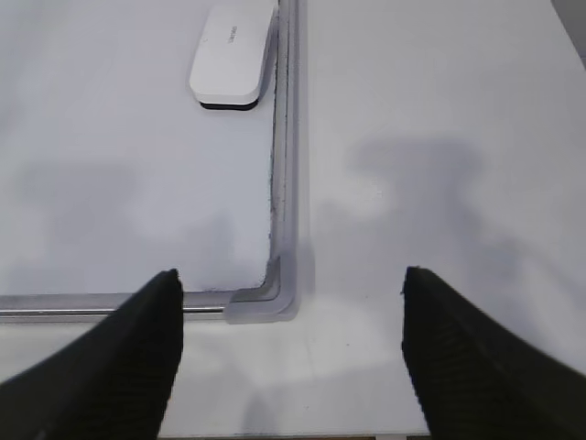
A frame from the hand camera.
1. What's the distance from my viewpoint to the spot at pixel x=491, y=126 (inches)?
Close to 15.5 in.
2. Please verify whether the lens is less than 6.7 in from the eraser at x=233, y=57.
no
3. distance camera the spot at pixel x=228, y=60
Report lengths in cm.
40.1 cm, roughly.
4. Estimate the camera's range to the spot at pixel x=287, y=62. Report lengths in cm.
About 44.1 cm from the camera.
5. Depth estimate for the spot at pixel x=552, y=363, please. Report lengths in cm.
About 7.7 cm.
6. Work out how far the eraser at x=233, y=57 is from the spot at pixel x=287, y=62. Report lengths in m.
~0.062 m
